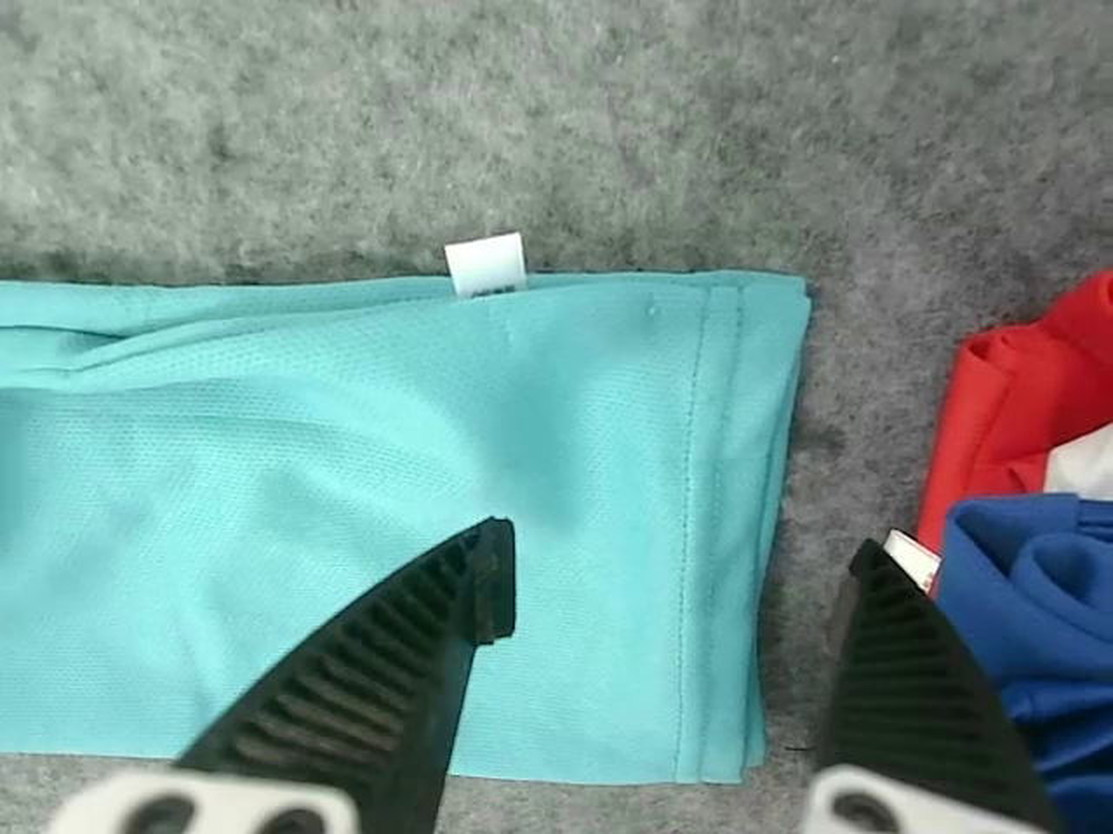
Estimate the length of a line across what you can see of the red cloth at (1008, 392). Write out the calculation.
Physical size ≈ 2.9 cm
Opposite edges: (974, 334), (1047, 458)
Apparent size = √((1047 − 974)² + (458 − 334)²) = 144 px
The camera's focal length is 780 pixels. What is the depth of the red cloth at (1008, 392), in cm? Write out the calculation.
Depth = focal length × physical size ÷ apparent size = 780 × 2.9 ÷ 144 = 15.7 cm
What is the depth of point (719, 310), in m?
0.16
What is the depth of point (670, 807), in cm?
24.3
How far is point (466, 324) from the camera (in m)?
0.17
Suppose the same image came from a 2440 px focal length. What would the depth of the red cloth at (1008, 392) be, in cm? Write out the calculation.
Depth = focal length × physical size ÷ apparent size = 2440 × 2.9 ÷ 144 = 49.1 cm
